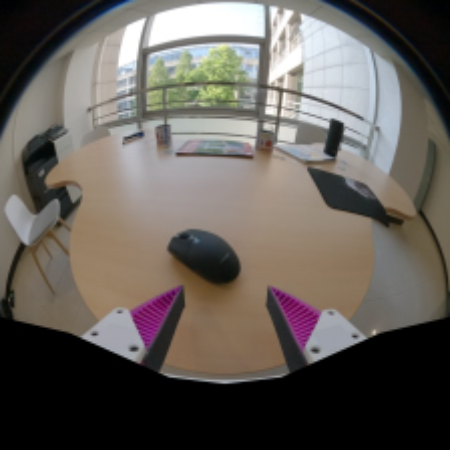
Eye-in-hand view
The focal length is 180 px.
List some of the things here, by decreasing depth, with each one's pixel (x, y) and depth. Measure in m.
white chair: [308, 133]; 1.276 m
white chair: [97, 133]; 1.175 m
colorful book: [306, 153]; 0.662 m
patterned mug: [163, 131]; 0.646 m
black cylindrical speaker: [336, 127]; 0.643 m
colorful book: [191, 147]; 0.621 m
patterned mug: [266, 139]; 0.595 m
black mouse pad: [338, 191]; 0.444 m
black computer mouse: [205, 254]; 0.219 m

